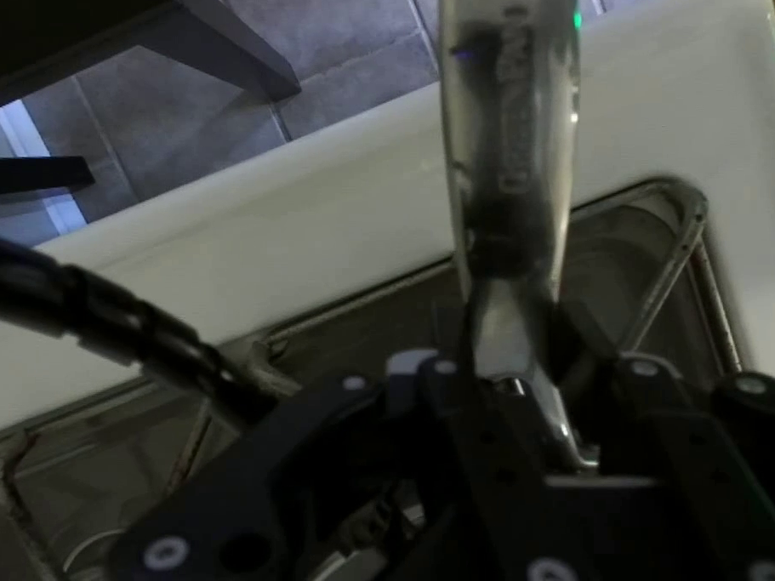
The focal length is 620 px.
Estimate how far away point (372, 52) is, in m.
1.097
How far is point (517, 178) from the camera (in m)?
0.139
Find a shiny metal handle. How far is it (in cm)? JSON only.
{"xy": [509, 48], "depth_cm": 12.6}
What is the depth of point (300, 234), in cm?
27.5
